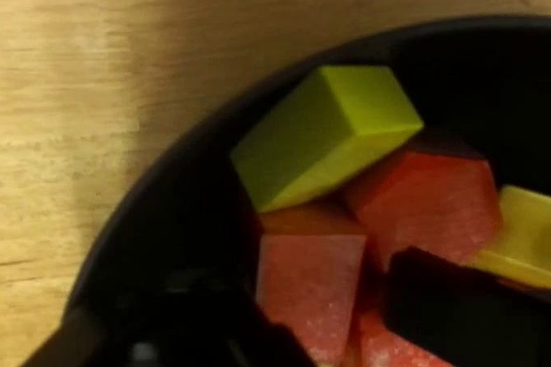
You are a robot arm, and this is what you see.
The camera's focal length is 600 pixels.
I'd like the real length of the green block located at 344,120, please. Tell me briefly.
Roughly 0.045 m at its longest.
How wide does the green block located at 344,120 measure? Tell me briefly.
About 0.026 m.
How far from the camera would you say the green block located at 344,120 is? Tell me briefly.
Close to 0.131 m.
